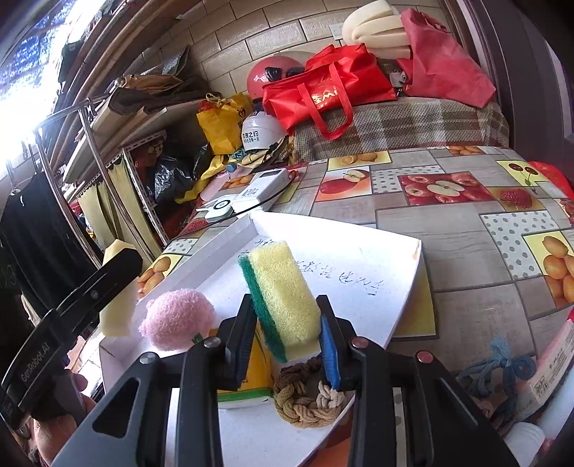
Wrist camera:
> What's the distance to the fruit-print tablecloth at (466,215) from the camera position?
22.7 cm.
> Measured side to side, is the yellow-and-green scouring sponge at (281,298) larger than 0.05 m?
No.
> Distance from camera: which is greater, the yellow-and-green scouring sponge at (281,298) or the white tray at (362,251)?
The white tray.
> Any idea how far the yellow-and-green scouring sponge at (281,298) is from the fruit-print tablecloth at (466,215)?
28.7 cm.
